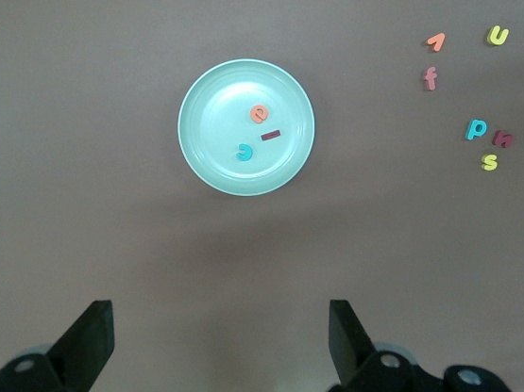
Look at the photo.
The green plate at <210, 167> lies ahead of the gripper tips, along the gripper axis, by 0.391 m.
The green plate at <210, 167> is positioned to the gripper's left.
In image space, the end effector points at the green plate at <210, 167> after moving up.
